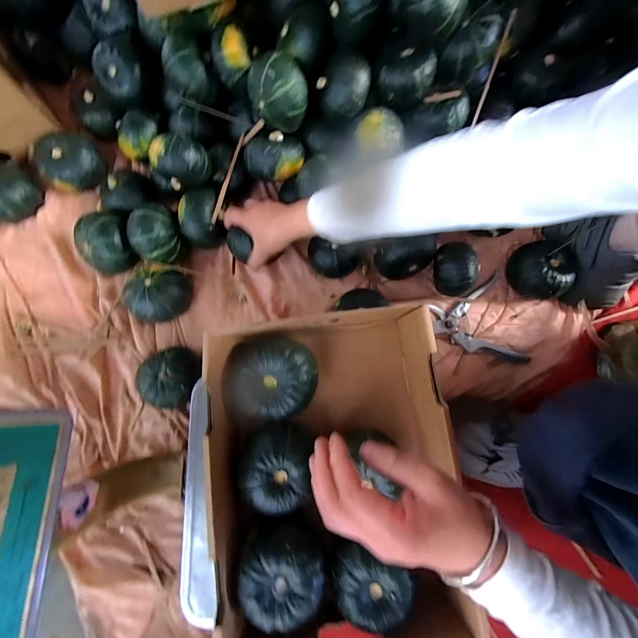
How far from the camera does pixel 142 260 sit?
0.459 metres

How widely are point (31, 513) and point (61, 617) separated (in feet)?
1.340

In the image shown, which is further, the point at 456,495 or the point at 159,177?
the point at 159,177

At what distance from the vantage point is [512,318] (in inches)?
20.38

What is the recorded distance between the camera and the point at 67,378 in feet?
1.528

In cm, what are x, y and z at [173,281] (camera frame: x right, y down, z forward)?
(-23.3, -6.0, 46.8)

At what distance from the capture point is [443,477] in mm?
216

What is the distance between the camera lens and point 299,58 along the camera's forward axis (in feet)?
1.374

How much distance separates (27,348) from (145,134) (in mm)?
394

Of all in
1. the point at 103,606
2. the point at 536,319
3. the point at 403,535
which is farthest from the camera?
the point at 536,319

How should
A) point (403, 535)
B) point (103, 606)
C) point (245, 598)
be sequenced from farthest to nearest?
point (103, 606) > point (245, 598) > point (403, 535)

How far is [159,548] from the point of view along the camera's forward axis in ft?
1.431

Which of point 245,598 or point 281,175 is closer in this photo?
point 245,598

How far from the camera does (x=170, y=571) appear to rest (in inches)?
16.87

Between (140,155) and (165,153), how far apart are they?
0.437ft

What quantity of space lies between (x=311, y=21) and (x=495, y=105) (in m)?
0.325

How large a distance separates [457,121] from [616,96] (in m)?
0.330

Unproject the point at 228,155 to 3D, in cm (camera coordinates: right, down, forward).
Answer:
(-15.3, -27.5, 49.1)

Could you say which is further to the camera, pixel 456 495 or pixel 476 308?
pixel 476 308

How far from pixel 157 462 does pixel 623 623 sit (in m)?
0.492

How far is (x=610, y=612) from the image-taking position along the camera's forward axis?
0.199 metres

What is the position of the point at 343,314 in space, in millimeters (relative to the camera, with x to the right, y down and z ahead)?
(27, -6, 330)

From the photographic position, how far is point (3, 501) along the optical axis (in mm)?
198
